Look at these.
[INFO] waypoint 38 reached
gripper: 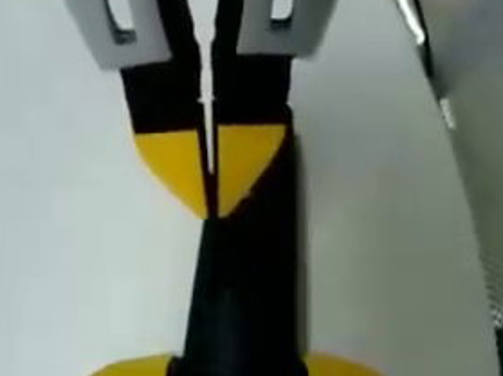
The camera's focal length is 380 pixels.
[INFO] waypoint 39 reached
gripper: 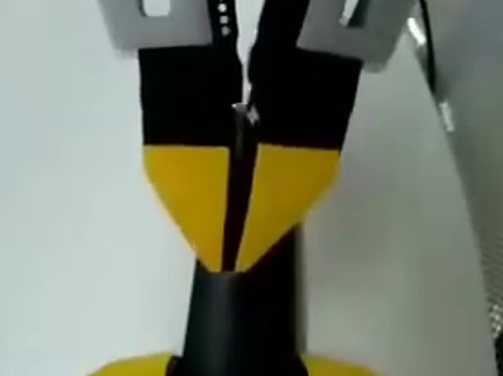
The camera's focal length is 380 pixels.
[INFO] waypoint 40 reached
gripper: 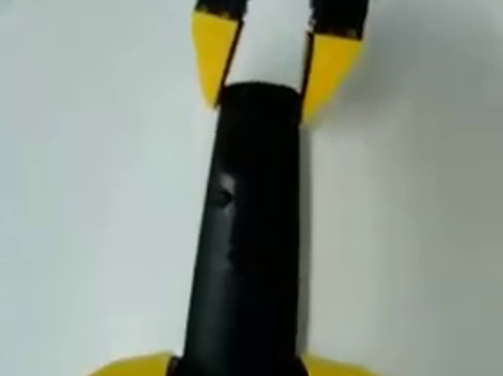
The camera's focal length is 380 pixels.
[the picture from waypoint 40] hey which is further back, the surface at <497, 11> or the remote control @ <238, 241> The surface at <497, 11>
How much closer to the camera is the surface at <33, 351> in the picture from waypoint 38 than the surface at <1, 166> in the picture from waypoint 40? 2.9 inches
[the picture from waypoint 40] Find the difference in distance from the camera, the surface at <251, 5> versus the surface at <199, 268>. 5.3 inches
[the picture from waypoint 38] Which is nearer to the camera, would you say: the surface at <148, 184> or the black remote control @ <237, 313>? The black remote control @ <237, 313>
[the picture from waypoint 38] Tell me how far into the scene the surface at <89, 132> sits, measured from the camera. 8.1 inches
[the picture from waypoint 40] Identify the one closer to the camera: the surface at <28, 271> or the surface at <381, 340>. The surface at <381, 340>
